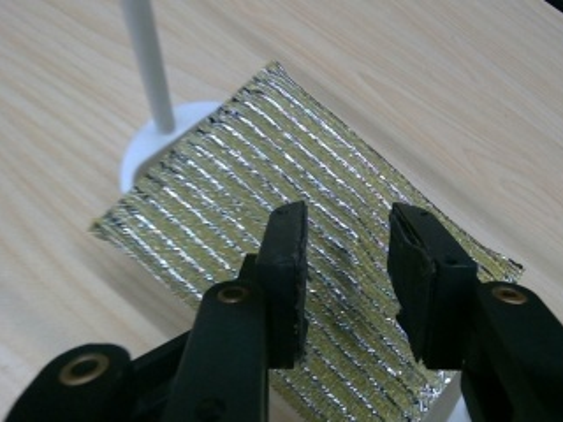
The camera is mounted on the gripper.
Distance (the surface at (x=377, y=67), the shiny sheet @ (x=233, y=166)) - 13 cm
more distant: the shiny sheet @ (x=233, y=166) or the surface at (x=479, y=225) - the surface at (x=479, y=225)
the surface at (x=67, y=254) camera distance - 16 cm
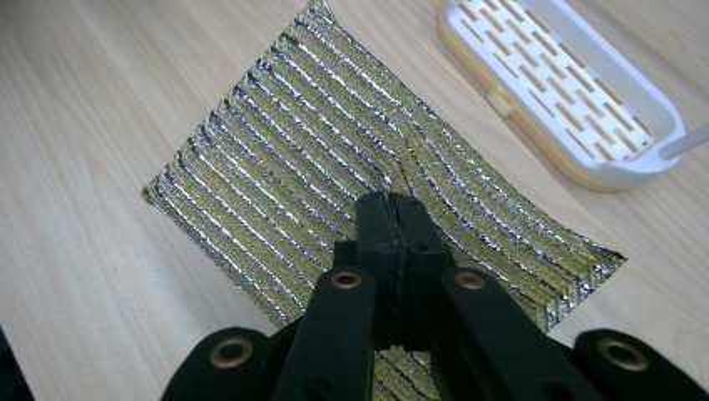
Distance (the white slotted rack @ (x=559, y=92), the surface at (x=321, y=303)) - 22 cm
more distant: the surface at (x=51, y=89) or the surface at (x=321, y=303) - the surface at (x=51, y=89)
the surface at (x=194, y=251) camera distance - 18 cm
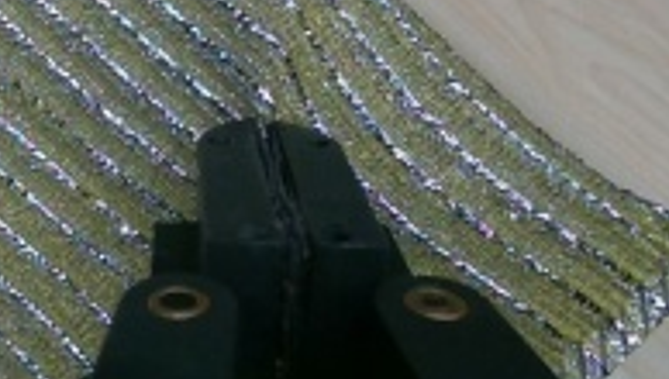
Distance (the surface at (x=622, y=22), the surface at (x=360, y=322)) - 17 cm
more distant: the surface at (x=360, y=322) or the surface at (x=453, y=1) - the surface at (x=453, y=1)
the surface at (x=450, y=318) camera distance - 7 cm
